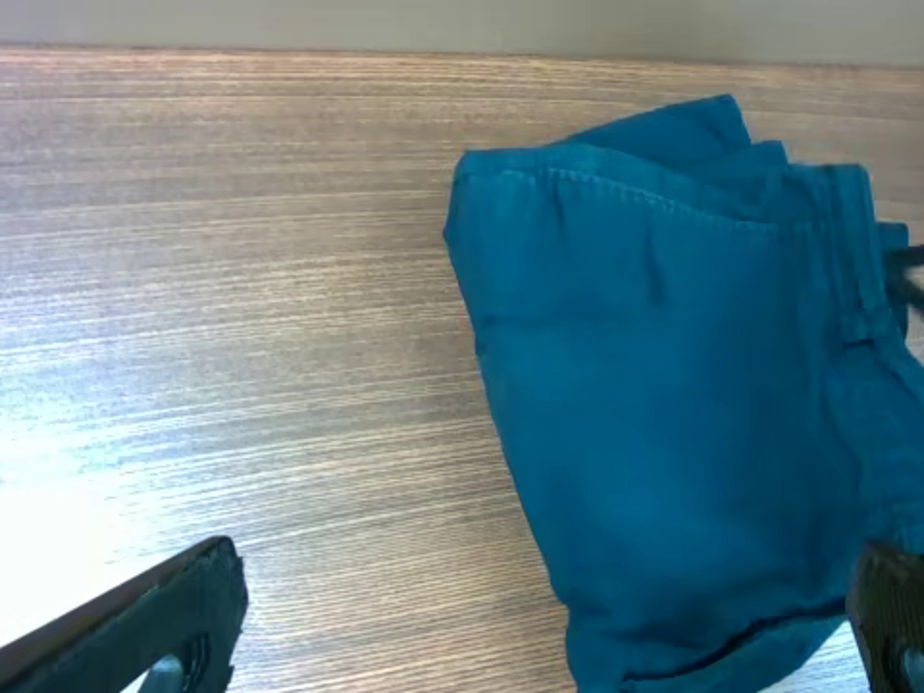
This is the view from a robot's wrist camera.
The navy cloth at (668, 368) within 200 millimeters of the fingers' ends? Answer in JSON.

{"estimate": false}

